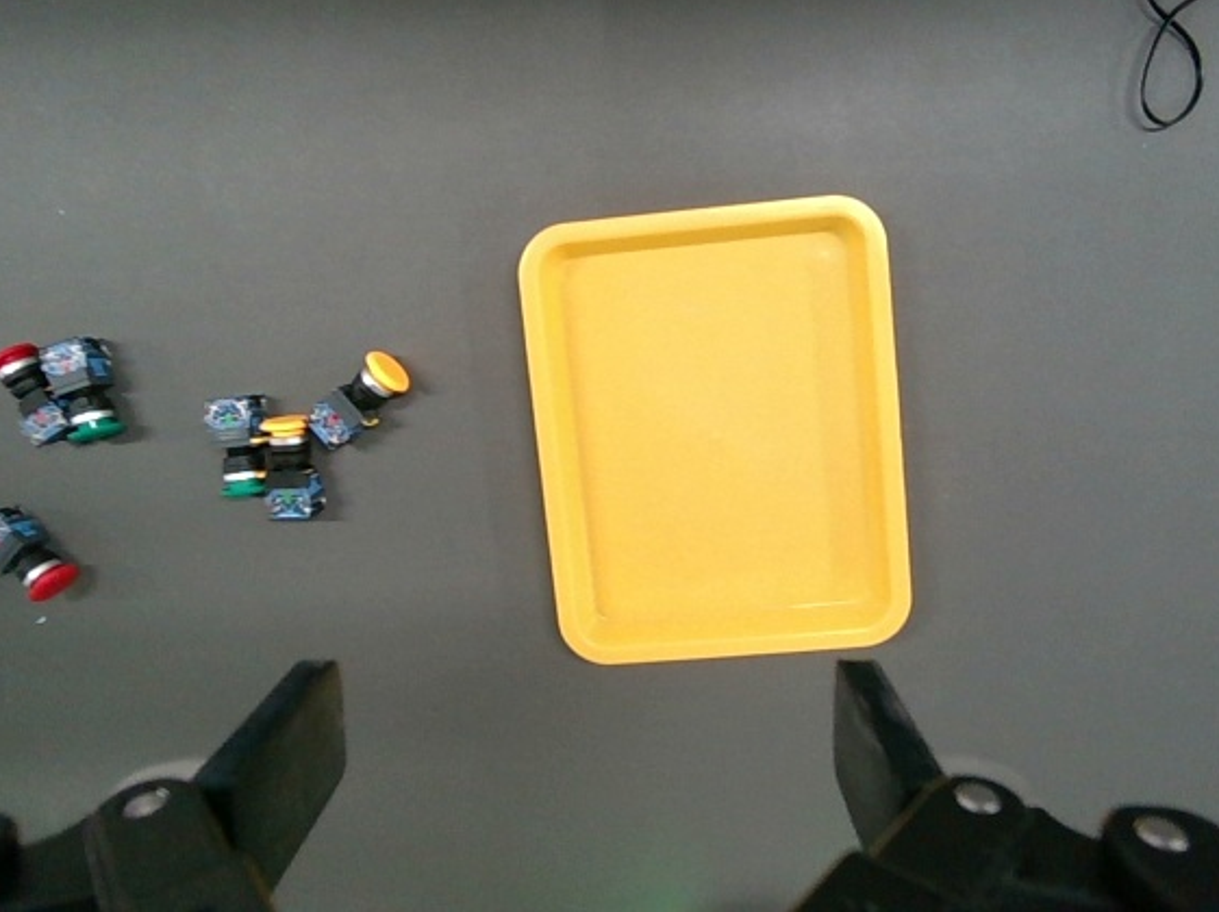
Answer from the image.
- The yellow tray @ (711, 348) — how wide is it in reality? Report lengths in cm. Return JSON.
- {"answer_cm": 26.5}
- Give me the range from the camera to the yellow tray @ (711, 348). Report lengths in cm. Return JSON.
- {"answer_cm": 63.6}
